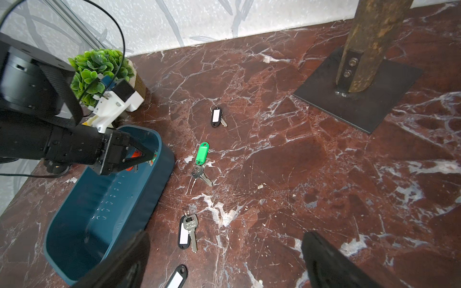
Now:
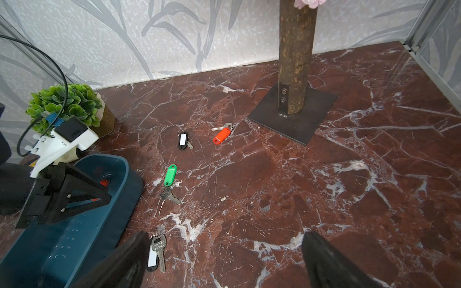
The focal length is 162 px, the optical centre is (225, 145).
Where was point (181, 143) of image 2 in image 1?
[214, 120]
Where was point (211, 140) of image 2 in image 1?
[247, 118]
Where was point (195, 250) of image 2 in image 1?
[228, 236]
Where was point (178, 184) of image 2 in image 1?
[210, 164]
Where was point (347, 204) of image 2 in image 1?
[425, 215]
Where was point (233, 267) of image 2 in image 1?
[269, 261]
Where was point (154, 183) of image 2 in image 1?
[185, 160]
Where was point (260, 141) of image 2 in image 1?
[308, 125]
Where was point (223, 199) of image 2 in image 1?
[260, 186]
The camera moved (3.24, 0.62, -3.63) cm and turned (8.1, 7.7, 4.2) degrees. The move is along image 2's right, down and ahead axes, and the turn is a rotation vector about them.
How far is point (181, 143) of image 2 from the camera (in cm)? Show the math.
Same point in image 1: (214, 120)
Lens distortion: small
Without the rotation = (214, 120) rotated by (-8.1, -7.7, -4.2) degrees = (191, 145)
Shift in x = 191 - 181 = 10 px
Pixels from centre = 191 - 225 = -34 px
Depth = (focal length · move right - pixels from centre · move ahead) / shift = (162 · 3.24 - (-34) · (-3.63)) / 10 = (524.88 - 123.42) / 10 = 401.46 / 10 = 40.1 cm
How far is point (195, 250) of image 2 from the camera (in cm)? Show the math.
Same point in image 1: (228, 236)
Lens distortion: small, but non-square pixels can throw off triangulation
Depth by eye ≈ 26.6 cm
